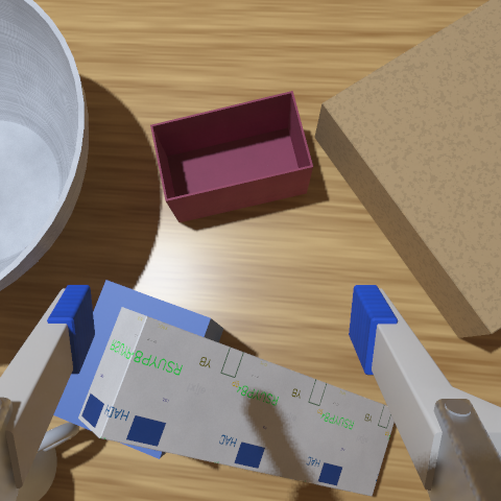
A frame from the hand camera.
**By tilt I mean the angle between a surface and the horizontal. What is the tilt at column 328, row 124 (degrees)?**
90

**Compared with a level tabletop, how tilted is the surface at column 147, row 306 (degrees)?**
0

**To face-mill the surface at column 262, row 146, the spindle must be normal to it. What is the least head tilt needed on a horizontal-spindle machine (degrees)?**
90

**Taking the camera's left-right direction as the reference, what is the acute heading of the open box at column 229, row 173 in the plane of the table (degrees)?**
13

